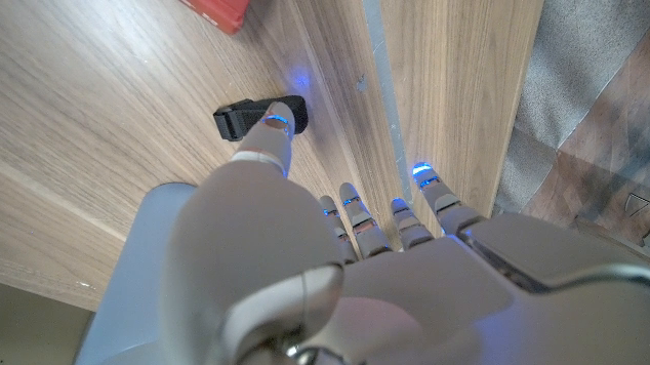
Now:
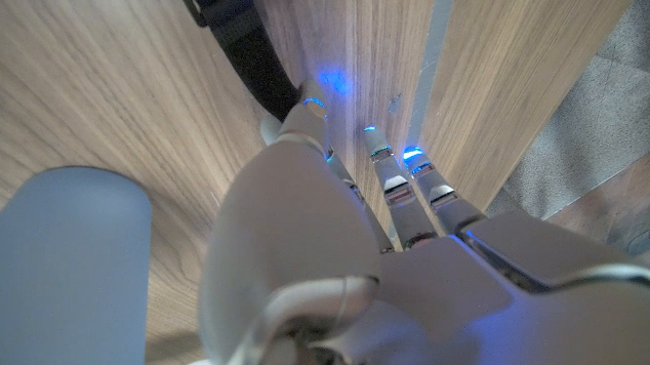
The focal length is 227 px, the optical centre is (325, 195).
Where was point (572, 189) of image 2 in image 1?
[579, 105]
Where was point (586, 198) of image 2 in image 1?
[595, 108]
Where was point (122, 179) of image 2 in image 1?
[190, 187]
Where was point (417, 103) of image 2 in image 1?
[381, 76]
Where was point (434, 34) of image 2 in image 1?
[373, 22]
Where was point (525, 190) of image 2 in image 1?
[534, 122]
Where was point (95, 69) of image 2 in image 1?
[167, 120]
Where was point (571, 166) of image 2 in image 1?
[570, 84]
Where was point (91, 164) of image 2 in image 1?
[173, 181]
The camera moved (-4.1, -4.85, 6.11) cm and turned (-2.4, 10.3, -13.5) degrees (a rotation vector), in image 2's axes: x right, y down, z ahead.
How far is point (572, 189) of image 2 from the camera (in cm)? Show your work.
Same point in image 1: (579, 105)
Lens distortion: small, but non-square pixels can throw off triangulation
Estimated depth ≈ 36.1 cm
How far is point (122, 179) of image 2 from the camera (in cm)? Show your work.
Same point in image 1: (190, 187)
Lens distortion: small
Without the rotation = (190, 187) rotated by (2.4, -10.3, 13.5) degrees = (135, 135)
Shift in y = 135 - 179 = -44 px
Pixels from centre = 135 - 195 = -60 px
Depth = (focal length × move down - pixels from centre × move ahead) / shift = (227 × (-4.85) - (-60) × 6.11) / (-44) = (-1100.95 - (-366.6)) / (-44) = -734.35 / (-44) = 16.7 cm
